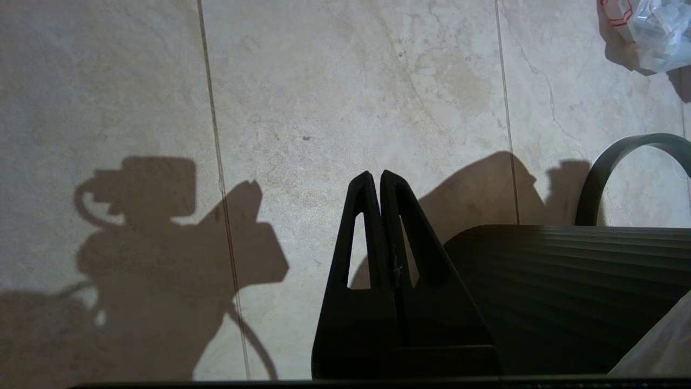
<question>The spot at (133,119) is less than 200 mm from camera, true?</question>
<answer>no</answer>
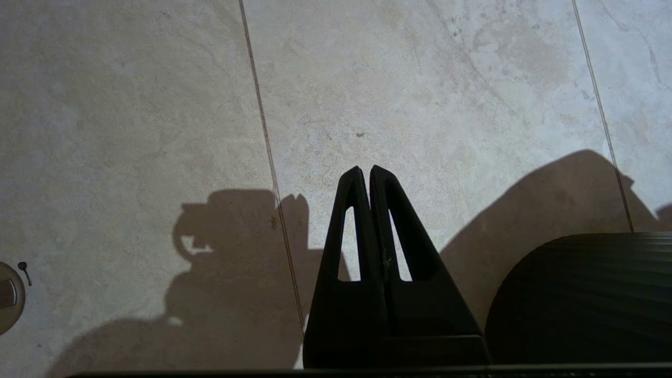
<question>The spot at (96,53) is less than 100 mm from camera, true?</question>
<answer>no</answer>
